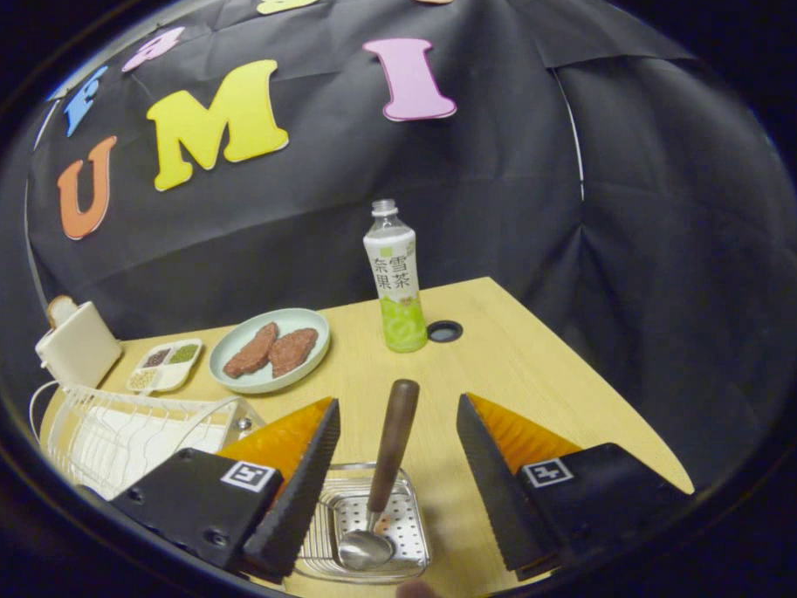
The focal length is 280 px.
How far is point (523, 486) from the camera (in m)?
0.059
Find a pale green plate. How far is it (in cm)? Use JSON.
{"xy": [307, 323], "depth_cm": 47.0}
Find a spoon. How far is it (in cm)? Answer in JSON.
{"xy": [386, 467], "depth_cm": 10.8}
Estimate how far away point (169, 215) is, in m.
0.464
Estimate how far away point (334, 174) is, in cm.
53.0
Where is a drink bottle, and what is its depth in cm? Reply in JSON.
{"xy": [397, 275], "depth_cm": 31.5}
